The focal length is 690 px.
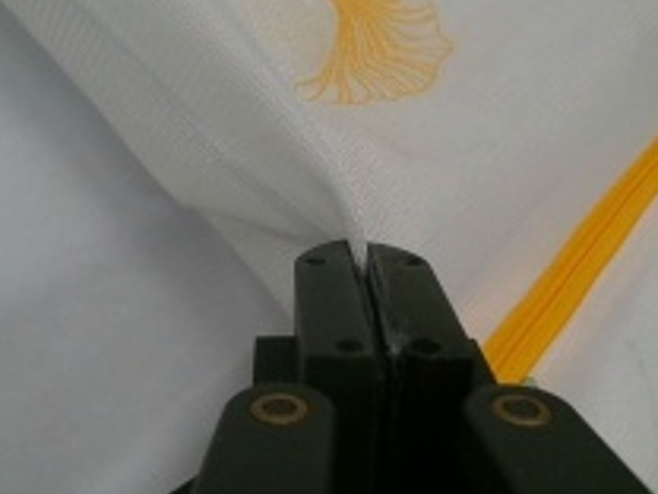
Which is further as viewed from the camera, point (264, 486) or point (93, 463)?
point (93, 463)

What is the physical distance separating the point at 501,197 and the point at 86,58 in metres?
0.115

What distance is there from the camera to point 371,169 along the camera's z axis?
0.167 meters

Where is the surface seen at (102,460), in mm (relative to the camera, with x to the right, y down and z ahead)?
(-38, 36, 112)

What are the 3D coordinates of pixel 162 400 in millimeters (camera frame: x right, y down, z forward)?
(-28, 26, 112)

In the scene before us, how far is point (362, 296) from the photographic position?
100 millimetres

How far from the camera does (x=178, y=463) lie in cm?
10.6

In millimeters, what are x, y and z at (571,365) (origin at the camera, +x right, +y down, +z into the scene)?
(65, 32, 186)

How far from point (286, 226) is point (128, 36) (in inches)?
1.66

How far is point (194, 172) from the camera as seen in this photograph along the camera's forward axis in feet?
0.401

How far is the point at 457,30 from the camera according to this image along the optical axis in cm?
19.6

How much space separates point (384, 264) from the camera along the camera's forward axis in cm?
11.0

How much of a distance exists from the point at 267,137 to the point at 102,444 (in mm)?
60

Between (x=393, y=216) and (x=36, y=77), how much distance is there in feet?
0.282

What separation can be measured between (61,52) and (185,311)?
1.91 inches

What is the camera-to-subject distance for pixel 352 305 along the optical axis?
0.310 feet

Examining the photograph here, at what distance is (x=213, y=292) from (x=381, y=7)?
100 millimetres

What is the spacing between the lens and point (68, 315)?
4.59 inches

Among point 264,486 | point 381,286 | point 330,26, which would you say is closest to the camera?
point 264,486

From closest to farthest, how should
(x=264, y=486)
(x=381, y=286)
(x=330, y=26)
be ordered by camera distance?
(x=264, y=486) < (x=381, y=286) < (x=330, y=26)

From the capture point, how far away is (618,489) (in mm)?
62

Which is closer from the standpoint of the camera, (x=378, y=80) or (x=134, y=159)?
(x=134, y=159)
